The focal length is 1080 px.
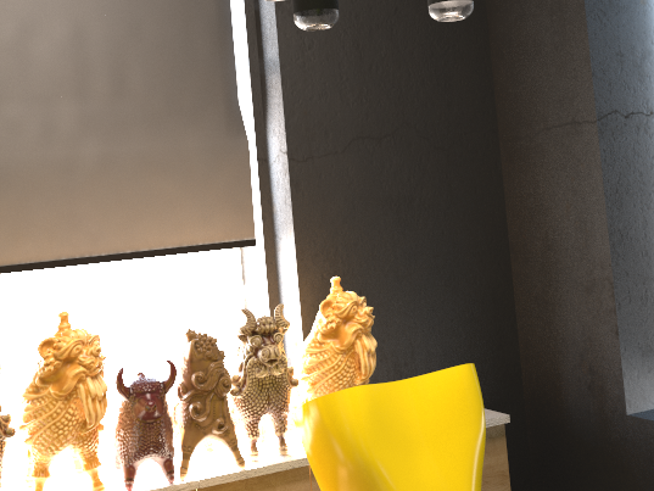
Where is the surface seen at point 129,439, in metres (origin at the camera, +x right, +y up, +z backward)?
(-0.69, -0.67, -3.86)

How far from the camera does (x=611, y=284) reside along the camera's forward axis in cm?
452

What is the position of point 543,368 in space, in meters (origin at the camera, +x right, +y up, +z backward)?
(0.98, -0.55, -4.99)

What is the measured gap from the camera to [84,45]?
173 inches

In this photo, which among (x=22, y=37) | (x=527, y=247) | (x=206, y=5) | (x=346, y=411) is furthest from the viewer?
(x=527, y=247)

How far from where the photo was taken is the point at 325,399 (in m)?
3.51

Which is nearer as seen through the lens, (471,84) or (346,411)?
(346,411)

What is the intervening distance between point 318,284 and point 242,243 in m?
0.38

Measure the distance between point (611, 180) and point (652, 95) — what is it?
44 cm

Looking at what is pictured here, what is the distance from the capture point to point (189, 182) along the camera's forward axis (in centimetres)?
461

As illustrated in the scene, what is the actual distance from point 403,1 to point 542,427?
6.68 feet

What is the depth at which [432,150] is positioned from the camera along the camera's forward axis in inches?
193

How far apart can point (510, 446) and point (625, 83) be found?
1751mm

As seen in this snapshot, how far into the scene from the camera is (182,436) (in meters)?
4.00

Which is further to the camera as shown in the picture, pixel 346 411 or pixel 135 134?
pixel 135 134

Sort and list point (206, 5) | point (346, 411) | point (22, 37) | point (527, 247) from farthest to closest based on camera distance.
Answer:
point (527, 247)
point (206, 5)
point (22, 37)
point (346, 411)

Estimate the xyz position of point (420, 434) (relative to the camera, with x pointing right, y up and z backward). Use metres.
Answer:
(0.31, -0.61, -3.65)

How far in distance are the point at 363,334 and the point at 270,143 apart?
3.33ft

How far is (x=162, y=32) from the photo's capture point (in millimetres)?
4547

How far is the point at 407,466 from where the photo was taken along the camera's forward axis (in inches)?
140

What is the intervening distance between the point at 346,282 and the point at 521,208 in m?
0.92

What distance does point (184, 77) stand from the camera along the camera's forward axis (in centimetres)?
460

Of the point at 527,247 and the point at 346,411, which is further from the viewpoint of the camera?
the point at 527,247
